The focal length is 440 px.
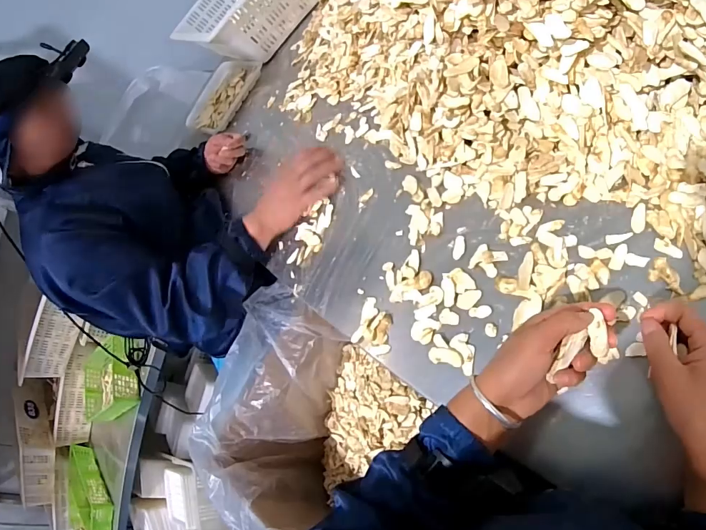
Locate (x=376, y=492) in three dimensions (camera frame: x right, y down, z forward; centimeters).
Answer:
(0.9, 20.5, 36.3)

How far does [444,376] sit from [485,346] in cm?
6.1

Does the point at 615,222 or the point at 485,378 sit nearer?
the point at 485,378

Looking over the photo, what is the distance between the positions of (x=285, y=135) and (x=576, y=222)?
0.617 m

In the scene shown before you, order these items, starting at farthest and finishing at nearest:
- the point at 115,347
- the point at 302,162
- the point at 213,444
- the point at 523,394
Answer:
1. the point at 115,347
2. the point at 213,444
3. the point at 302,162
4. the point at 523,394

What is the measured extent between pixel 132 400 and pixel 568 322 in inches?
55.01

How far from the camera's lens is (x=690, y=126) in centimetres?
32.9

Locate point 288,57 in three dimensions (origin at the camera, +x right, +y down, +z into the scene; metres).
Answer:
(-0.196, -0.509, 1.012)

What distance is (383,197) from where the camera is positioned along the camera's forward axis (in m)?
0.621

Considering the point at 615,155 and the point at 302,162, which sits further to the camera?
the point at 302,162

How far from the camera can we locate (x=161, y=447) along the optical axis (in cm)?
168.8

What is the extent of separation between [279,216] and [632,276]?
0.517m

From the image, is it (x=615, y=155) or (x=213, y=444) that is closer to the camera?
(x=615, y=155)

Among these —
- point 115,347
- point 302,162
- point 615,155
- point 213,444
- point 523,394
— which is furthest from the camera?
point 115,347

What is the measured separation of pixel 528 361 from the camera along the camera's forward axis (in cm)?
32.5

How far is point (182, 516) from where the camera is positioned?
4.942ft

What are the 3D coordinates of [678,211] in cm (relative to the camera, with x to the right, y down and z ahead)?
(31.8, -6.1, 34.6)

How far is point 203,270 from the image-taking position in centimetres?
67.0

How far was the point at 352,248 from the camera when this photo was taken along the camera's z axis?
0.629m

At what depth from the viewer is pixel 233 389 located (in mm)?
815

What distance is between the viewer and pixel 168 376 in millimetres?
1935

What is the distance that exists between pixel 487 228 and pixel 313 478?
775 mm

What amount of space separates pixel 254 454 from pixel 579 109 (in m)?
0.927
